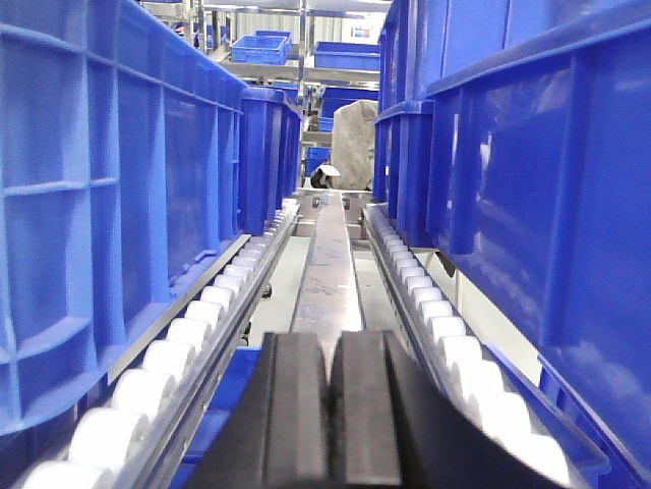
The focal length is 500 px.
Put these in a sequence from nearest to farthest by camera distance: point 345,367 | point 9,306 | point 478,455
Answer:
point 478,455 < point 345,367 < point 9,306

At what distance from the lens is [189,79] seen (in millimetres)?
342

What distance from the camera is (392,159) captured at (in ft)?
2.282

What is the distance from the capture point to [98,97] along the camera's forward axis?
212 mm

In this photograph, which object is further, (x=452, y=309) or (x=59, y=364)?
(x=452, y=309)

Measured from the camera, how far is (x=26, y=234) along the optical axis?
0.567 ft

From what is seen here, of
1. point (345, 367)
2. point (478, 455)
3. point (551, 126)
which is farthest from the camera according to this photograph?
point (551, 126)

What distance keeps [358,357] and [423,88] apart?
516 millimetres

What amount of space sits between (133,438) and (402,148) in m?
0.471

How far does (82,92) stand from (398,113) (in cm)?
44.2

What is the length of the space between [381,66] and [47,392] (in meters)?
0.818

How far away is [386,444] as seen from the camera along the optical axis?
2.97 inches

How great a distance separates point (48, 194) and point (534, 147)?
0.806 ft

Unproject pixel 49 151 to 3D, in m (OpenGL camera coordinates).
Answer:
(-0.100, 0.028, -0.182)

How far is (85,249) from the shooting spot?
199 mm

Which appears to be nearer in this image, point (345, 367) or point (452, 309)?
point (345, 367)

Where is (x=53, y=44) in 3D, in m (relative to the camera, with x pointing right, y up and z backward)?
(-0.096, 0.065, -0.177)

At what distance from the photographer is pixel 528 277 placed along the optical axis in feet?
0.972

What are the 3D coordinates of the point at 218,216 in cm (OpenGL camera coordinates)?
(-9.3, 1.0, -43.7)

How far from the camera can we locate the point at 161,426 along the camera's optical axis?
230 mm

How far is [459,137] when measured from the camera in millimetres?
415

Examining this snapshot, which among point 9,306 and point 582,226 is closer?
point 9,306

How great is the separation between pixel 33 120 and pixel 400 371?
6.03 inches
